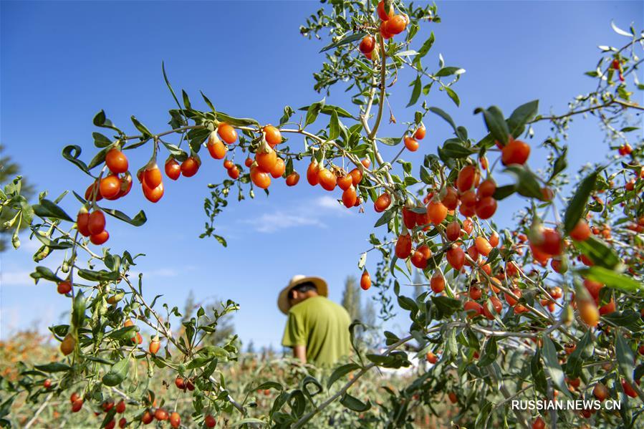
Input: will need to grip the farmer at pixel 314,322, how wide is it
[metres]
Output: 0.42
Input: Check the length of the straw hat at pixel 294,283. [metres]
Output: 0.39
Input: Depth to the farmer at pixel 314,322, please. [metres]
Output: 2.77
